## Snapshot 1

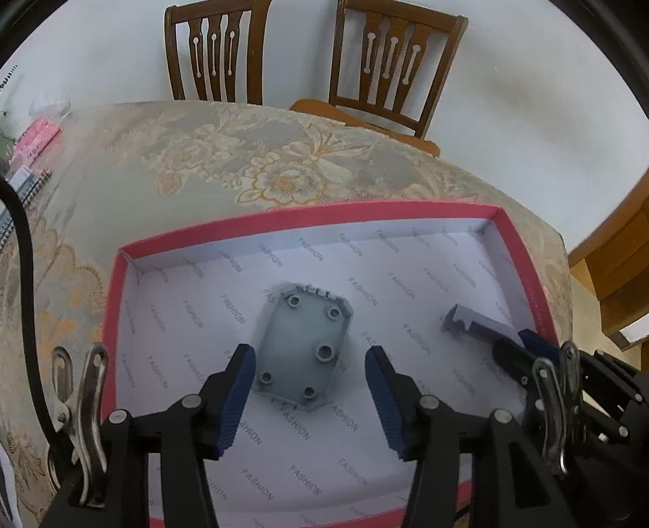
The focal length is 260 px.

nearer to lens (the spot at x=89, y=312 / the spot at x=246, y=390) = The spot at x=246, y=390.
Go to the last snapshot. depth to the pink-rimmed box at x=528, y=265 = 14.8 centimetres.
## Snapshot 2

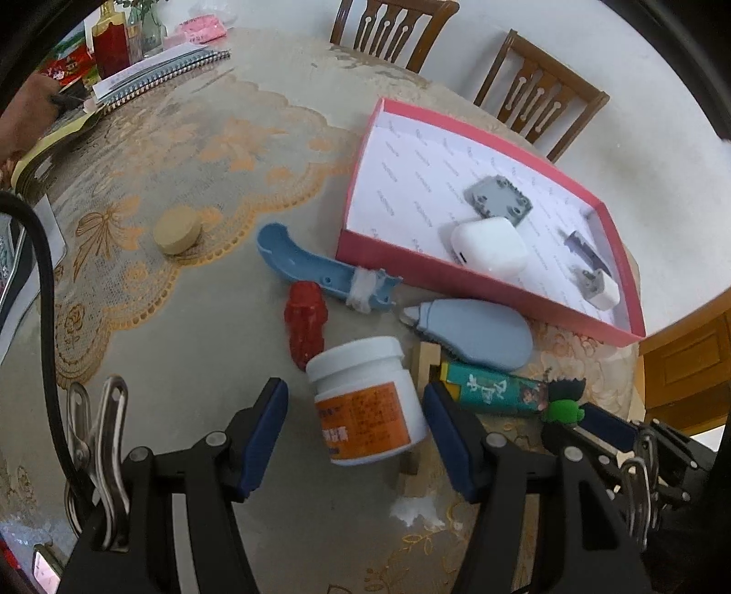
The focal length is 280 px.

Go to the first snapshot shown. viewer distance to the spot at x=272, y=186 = 20.8 centimetres.
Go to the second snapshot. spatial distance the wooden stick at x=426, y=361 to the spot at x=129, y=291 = 17.4 centimetres.
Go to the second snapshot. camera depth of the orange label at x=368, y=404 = 9.1 centimetres.
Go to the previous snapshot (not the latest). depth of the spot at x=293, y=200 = 20.1 centimetres.
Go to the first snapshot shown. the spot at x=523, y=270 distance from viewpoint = 15.3 centimetres.
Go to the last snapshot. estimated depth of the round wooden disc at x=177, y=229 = 13.6 centimetres.
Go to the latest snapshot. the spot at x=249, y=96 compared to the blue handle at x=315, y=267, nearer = The blue handle at x=315, y=267.
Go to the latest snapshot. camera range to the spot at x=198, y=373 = 12.1 centimetres.
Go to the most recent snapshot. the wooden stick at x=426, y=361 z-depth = 13.2 centimetres.
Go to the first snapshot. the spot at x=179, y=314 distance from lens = 14.5 centimetres.
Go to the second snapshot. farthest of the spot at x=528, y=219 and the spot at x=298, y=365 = The spot at x=528, y=219.
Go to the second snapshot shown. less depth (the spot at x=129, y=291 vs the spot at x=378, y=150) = The spot at x=129, y=291.
